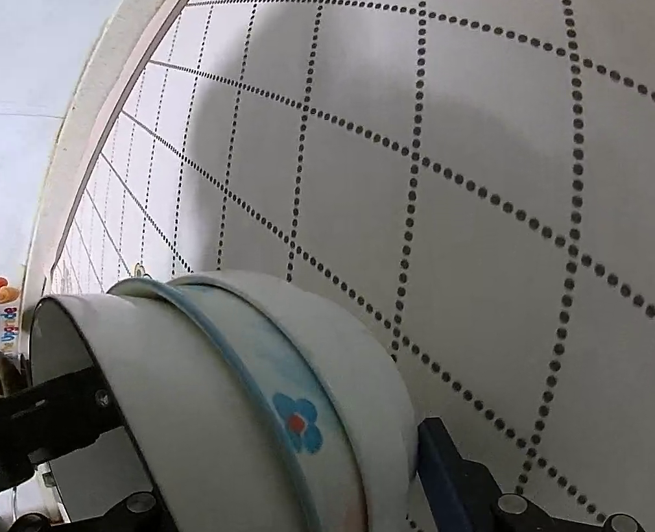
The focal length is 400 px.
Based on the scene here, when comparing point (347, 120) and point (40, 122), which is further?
point (40, 122)

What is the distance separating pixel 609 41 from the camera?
0.287 ft

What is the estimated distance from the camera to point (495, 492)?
2.96 inches

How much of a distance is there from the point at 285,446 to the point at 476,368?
7.3 cm

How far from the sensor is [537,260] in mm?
106

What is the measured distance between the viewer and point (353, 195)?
5.99 inches

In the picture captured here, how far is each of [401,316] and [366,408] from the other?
0.05 metres

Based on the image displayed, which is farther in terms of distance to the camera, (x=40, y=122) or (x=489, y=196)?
(x=40, y=122)

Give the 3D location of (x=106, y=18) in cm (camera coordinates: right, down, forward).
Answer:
(-21.8, -26.2, 30.4)

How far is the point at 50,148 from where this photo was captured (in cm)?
42.2

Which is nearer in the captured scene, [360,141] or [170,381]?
[170,381]

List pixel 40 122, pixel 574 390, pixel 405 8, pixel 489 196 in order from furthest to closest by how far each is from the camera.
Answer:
pixel 40 122
pixel 405 8
pixel 489 196
pixel 574 390

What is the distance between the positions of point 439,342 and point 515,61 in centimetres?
9.9

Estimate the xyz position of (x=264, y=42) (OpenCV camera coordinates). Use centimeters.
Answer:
(-3.4, -12.5, 19.4)

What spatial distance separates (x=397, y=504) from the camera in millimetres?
89

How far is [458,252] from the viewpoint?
12.3cm

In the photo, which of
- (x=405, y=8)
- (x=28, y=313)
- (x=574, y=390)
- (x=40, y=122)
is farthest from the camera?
(x=28, y=313)

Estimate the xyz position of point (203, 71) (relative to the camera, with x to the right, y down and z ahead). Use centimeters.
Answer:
(-8.0, -13.2, 23.6)

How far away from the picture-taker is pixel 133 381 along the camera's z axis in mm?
64

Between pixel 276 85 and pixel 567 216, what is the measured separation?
0.482 feet

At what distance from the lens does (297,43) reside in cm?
17.6

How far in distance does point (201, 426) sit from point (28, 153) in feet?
1.76

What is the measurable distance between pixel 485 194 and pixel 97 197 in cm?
40.8
